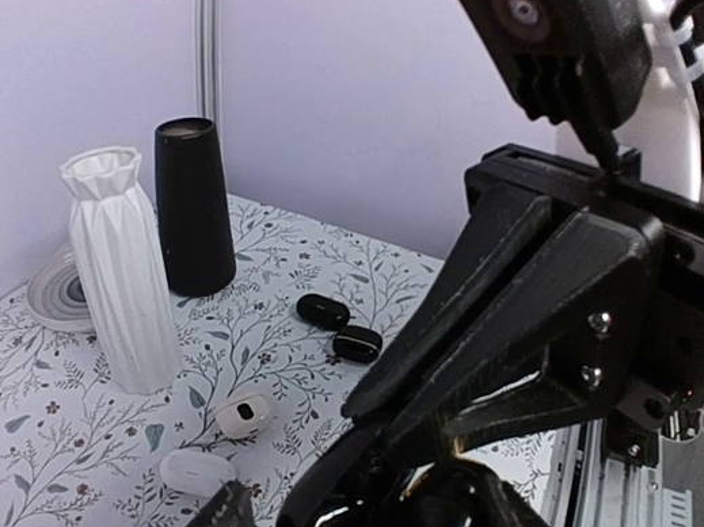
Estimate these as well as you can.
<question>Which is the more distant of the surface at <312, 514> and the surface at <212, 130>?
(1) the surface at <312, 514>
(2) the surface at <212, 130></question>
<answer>2</answer>
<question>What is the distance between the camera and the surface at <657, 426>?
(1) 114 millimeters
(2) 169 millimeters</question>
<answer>1</answer>
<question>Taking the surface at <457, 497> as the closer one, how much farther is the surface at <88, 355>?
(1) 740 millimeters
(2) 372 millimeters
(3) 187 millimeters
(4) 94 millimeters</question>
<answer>2</answer>
